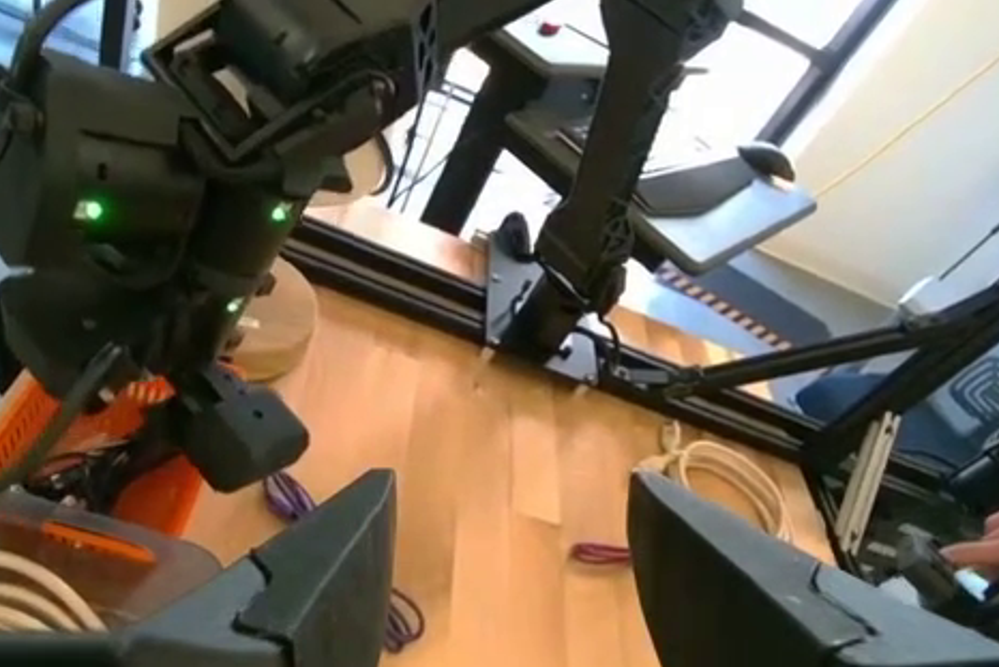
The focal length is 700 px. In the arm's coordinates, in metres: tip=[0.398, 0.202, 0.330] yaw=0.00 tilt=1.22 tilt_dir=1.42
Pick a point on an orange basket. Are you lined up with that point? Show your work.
Orange basket: at (155, 502)
Spot straight below the gripper: below the image
Gap right in the image ≈ -0.082 m
Gap up in the image ≈ 0.204 m
Image right, in the arm's axes = (cos(yaw), sin(yaw)) = (cos(0.00), sin(0.00)) = (1.000, 0.000)
Image up, in the arm's axes = (-sin(yaw), cos(yaw)) = (0.000, 1.000)
Move = gap right × image right + gap up × image up = -0.082 × (1.000, 0.000) + 0.204 × (0.000, 1.000) = (-0.082, 0.204) m
Goal = tip + move = (0.398, 0.202) + (-0.082, 0.204) = (0.316, 0.406) m
Distance to move = √((-0.082)² + 0.204²) = 0.220 m
Lined up (within 0.02 m)? 0.220 ≥ 0.02, so no
